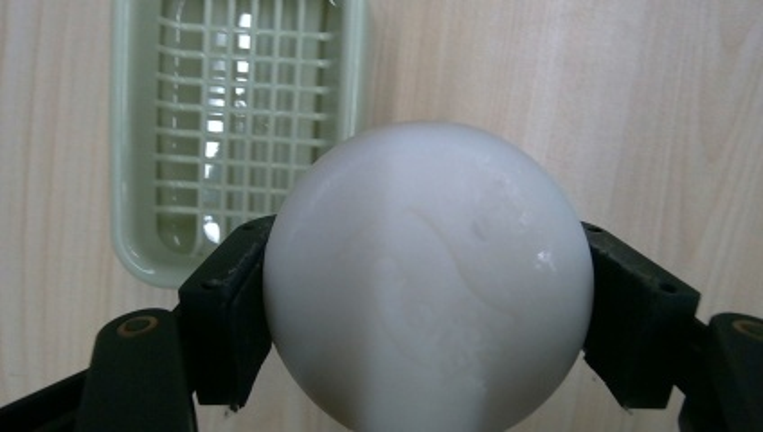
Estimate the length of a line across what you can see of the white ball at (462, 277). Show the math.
Real size: about 6.2 cm
Edge pixels: (265, 277), (591, 277)
Apparent size = 591 - 265 = 326 px
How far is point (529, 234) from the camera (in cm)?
6.8
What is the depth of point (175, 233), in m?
0.15
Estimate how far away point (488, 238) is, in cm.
6.8
